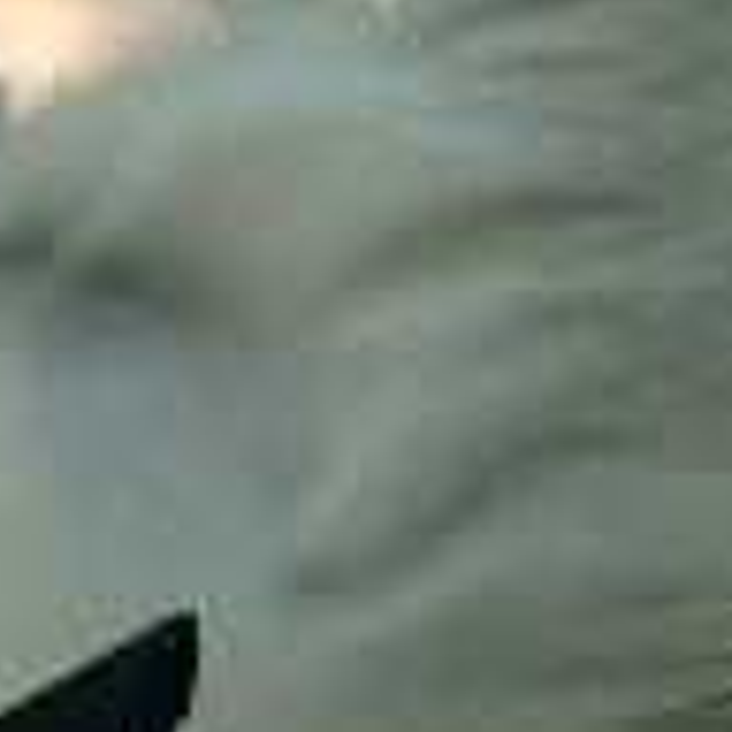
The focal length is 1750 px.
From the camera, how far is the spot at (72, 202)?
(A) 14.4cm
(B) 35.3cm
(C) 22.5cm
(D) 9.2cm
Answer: (B) 35.3cm
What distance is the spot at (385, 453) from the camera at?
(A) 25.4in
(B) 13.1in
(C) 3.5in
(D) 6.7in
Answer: (B) 13.1in
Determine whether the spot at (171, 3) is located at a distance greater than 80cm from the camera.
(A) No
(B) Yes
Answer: (A) No
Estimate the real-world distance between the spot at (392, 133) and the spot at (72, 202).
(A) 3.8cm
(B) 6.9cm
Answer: (B) 6.9cm
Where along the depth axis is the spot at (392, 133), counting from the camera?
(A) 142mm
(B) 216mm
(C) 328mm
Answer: (C) 328mm
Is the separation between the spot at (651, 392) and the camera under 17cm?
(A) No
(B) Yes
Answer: (A) No
